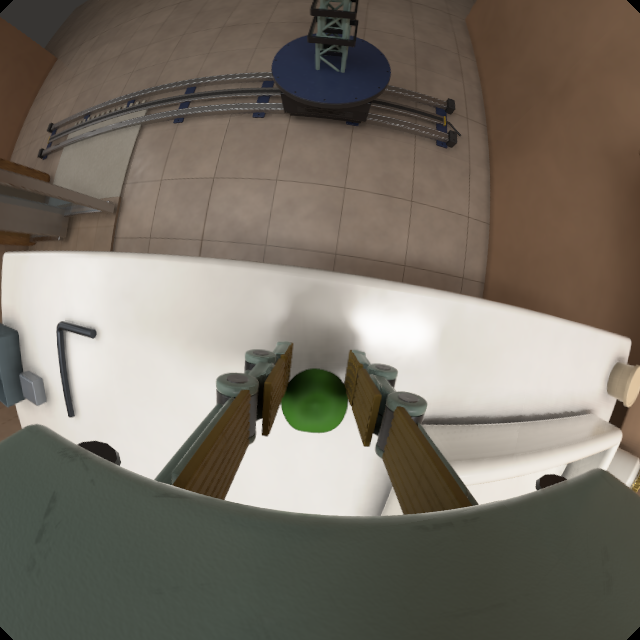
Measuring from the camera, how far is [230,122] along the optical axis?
0.996 metres

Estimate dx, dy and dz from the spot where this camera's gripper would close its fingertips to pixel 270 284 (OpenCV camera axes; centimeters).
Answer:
(-4.5, -7.3, 4.6)

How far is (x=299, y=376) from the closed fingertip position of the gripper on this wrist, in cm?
1.6

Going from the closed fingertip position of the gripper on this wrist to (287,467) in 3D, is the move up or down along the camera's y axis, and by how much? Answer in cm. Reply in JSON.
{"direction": "down", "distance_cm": 12.6}

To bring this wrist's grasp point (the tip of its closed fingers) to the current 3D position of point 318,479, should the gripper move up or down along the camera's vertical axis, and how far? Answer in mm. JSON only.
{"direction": "down", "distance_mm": 144}

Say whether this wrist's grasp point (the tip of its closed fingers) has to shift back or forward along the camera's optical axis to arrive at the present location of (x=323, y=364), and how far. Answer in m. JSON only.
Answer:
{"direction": "forward", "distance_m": 0.057}

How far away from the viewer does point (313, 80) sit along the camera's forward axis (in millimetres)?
740

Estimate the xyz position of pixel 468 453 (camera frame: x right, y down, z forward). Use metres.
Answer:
(0.135, 0.121, 0.195)

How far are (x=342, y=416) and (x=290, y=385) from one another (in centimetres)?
4.7

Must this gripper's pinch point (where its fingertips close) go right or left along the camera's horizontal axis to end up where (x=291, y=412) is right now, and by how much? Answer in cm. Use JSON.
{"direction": "left", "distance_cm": 2.1}

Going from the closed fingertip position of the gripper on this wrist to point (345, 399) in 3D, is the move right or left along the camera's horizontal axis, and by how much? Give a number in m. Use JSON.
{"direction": "right", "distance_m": 0.020}

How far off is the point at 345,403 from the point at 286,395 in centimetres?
4.6

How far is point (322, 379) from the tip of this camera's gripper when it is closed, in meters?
0.006

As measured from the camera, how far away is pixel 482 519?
24mm

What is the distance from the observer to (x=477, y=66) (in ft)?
2.998

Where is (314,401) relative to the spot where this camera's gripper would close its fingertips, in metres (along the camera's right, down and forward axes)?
(-0.004, 0.021, -0.001)

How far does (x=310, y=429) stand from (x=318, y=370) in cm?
4.7

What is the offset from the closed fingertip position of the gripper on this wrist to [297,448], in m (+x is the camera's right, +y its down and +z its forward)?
(-0.024, 0.098, 0.070)

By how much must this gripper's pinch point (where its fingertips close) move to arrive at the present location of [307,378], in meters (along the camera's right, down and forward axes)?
(-0.009, 0.003, -0.002)

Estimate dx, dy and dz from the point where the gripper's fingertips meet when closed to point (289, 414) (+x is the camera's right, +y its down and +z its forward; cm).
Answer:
(-2.2, 3.1, -0.4)
